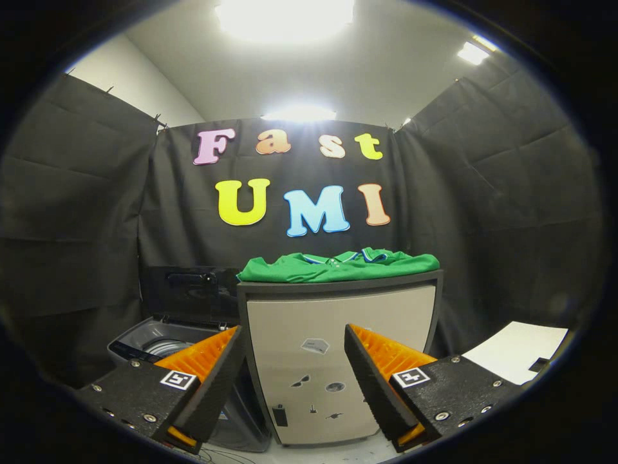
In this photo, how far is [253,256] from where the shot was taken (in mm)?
1108

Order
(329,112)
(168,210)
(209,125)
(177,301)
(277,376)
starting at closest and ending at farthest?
(277,376)
(177,301)
(168,210)
(209,125)
(329,112)

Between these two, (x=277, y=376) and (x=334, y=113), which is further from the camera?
(x=334, y=113)

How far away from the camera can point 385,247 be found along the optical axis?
1.163 metres

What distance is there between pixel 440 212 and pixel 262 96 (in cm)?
239.3

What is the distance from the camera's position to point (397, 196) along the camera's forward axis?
1.227 meters

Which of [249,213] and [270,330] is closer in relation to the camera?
[270,330]

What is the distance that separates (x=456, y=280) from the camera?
0.817 metres

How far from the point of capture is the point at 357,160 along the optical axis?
1283 mm

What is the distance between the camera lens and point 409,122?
1.146 m

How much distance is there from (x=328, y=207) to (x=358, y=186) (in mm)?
252

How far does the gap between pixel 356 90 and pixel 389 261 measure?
8.122 ft

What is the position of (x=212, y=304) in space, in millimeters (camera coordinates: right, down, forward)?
(-297, 254, 565)

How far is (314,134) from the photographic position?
4.327 ft

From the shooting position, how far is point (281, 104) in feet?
7.138

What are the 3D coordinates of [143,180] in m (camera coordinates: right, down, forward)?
(-1.018, -0.387, 0.973)

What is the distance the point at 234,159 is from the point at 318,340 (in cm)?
126.2

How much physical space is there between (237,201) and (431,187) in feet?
3.657

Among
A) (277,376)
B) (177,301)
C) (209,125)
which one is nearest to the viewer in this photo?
(277,376)

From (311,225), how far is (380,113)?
7.295 feet

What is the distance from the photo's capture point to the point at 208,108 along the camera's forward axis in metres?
2.078

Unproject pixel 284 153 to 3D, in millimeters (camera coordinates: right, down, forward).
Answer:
(-154, -585, 1269)

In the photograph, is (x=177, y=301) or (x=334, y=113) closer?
(x=177, y=301)
